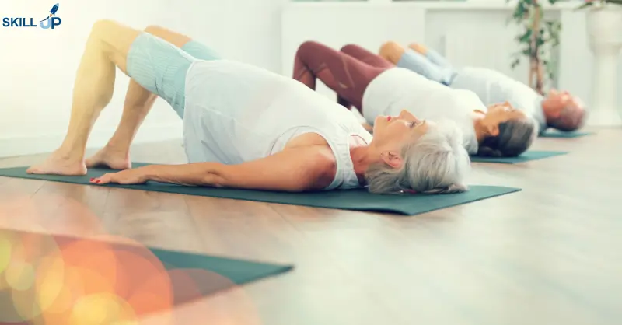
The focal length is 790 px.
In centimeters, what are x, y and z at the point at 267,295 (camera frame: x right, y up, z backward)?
(-8, -24, -143)

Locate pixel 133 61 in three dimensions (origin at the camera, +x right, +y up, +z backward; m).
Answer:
(-0.66, 0.38, -2.93)

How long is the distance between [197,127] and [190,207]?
467 millimetres

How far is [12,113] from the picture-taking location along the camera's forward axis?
4.17 m

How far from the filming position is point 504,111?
3584 mm

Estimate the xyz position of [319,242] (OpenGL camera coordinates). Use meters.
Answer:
(0.02, -0.19, -1.92)

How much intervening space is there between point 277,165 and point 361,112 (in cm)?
218

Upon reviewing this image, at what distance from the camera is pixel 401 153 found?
246 centimetres

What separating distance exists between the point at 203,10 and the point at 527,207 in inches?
146

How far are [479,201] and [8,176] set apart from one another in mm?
1900

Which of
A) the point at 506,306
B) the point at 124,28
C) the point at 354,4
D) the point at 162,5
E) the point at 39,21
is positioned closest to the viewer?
the point at 506,306

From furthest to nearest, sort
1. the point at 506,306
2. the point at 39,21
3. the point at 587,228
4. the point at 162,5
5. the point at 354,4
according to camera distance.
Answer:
the point at 354,4 → the point at 162,5 → the point at 39,21 → the point at 587,228 → the point at 506,306

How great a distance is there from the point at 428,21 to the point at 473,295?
20.3ft

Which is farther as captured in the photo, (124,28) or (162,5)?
(162,5)

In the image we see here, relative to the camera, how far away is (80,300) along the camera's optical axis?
1365 millimetres

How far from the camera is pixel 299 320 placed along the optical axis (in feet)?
4.20

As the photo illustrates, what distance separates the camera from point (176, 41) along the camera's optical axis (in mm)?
3158

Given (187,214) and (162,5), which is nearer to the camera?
(187,214)

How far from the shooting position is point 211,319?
1277 mm

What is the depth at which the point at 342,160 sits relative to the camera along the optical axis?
2.56 meters

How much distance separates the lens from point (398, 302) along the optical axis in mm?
1395

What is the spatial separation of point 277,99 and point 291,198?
38 cm

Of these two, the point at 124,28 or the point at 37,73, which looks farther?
the point at 37,73
